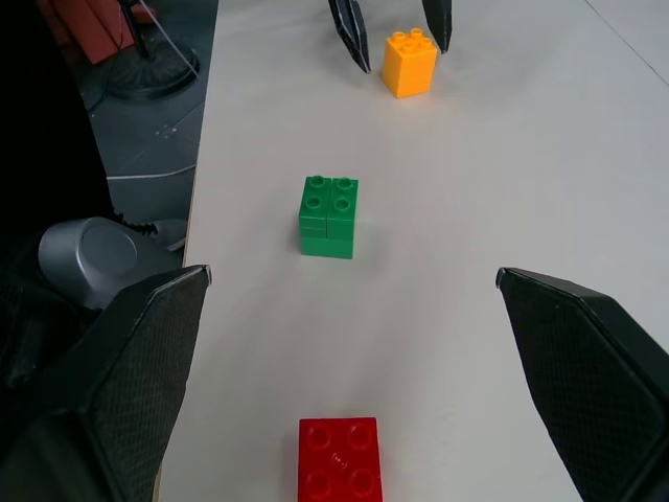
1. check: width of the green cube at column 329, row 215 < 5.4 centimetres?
yes
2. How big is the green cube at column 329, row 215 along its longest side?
approximately 4.6 centimetres
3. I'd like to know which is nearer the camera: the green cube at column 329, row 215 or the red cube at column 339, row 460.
the red cube
